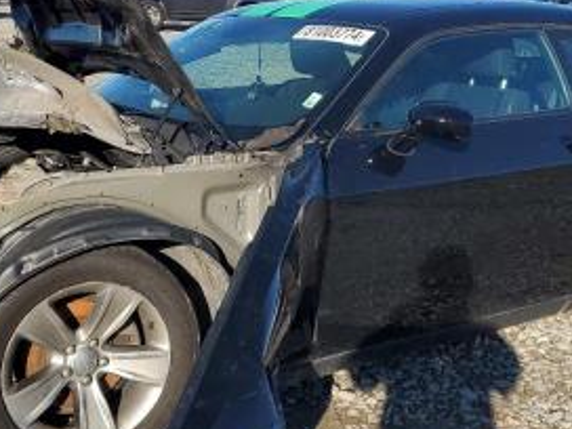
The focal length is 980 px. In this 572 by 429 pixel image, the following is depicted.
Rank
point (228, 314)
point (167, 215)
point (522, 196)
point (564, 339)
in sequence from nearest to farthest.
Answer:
point (228, 314) < point (167, 215) < point (522, 196) < point (564, 339)

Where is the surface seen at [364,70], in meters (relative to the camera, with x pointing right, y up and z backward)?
(0.30, 0.55, -3.71)

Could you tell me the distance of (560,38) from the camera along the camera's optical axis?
444 cm

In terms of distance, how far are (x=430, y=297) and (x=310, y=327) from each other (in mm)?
588

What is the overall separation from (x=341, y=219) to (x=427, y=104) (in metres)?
0.57

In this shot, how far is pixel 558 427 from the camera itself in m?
3.89

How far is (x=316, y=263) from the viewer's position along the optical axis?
3.37 meters

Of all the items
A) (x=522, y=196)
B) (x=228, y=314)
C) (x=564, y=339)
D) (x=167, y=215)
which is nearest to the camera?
(x=228, y=314)

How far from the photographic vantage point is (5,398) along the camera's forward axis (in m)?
3.13

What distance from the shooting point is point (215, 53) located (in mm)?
4350

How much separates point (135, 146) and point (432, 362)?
1.68 metres

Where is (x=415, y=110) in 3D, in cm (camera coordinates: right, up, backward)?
(47, 38, -358)

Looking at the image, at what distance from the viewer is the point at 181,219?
11.0ft

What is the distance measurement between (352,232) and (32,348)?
3.85 ft

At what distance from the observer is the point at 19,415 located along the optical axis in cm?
317

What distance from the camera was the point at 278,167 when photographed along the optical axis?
11.2 ft

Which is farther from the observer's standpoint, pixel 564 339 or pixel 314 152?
pixel 564 339

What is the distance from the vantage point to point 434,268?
148 inches

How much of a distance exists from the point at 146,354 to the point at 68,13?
4.45 ft

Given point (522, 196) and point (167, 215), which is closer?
point (167, 215)

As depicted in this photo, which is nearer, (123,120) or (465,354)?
(123,120)

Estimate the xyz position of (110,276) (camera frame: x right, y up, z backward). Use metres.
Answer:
(-0.58, -0.20, -3.21)

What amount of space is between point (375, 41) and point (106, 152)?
44.8 inches
